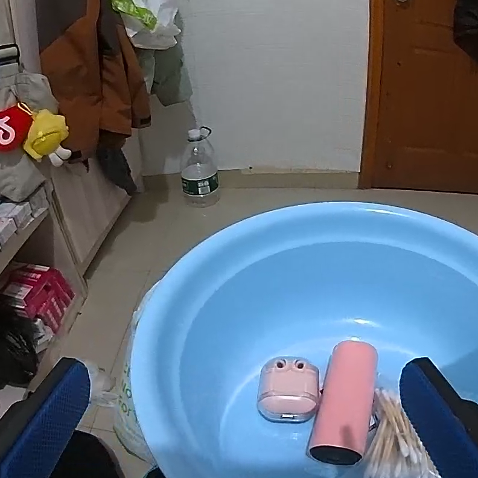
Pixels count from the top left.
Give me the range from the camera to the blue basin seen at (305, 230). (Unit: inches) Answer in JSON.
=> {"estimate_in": 11.1}
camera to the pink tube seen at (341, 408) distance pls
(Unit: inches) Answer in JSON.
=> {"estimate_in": 8.4}
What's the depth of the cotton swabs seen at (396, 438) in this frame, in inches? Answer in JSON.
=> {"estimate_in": 7.4}
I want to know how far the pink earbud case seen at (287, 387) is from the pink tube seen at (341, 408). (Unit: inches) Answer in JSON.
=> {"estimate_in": 1.5}
